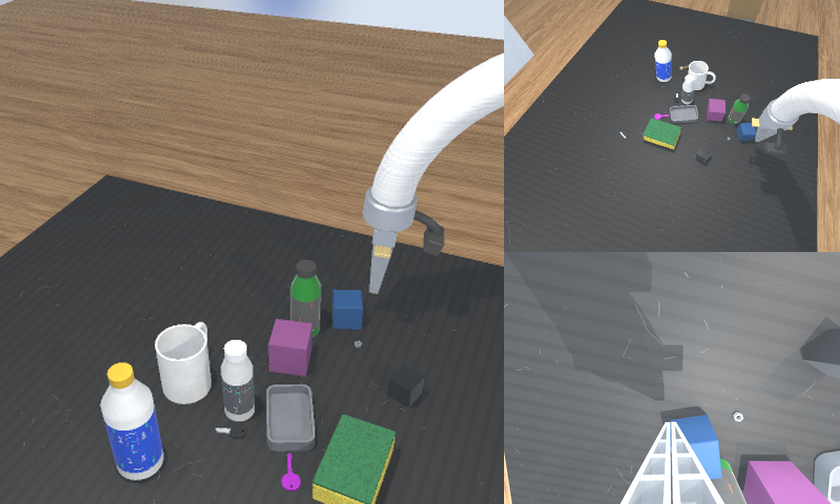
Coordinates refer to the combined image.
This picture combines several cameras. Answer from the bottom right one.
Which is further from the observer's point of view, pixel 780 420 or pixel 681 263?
pixel 780 420

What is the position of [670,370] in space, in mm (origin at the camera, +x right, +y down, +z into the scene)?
(-2, -8, 156)

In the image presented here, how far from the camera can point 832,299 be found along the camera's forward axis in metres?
0.133

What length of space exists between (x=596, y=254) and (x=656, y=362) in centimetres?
11.4

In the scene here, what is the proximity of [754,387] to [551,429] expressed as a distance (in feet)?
0.868

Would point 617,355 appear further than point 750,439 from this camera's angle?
No

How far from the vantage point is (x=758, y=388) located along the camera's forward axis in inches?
6.26

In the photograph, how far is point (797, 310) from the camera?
0.446ft

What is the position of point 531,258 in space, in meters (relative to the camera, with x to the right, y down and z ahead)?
(-0.134, -0.114, 0.129)

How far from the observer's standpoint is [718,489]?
149 millimetres

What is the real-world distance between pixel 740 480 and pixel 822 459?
0.356ft

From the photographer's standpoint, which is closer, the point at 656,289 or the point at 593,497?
the point at 656,289

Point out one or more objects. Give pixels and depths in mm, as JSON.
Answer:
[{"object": "cube", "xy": [779, 484], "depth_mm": 156}, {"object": "nut", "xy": [739, 418], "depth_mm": 168}]

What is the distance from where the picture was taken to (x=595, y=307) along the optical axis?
0.457 feet

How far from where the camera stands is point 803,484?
0.513 feet

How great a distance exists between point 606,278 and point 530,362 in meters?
0.129

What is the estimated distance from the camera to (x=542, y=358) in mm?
155

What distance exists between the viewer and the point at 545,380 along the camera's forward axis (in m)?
0.162
